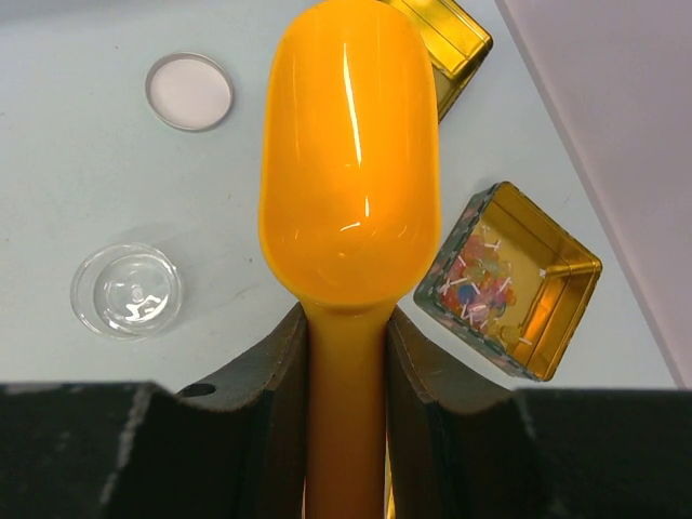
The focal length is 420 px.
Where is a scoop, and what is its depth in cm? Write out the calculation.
Location: (349, 197)
Endpoints: (267, 259), (431, 259)
Apparent size = 431 - 267 = 164 px
Physical size ≈ 4.9 cm
Distance from the camera = focal length × physical size / apparent size = 420 × 4.9 / 164 = 12.5 cm
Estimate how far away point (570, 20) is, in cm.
53.3
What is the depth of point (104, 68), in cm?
42.2
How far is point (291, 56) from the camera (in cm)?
13.3
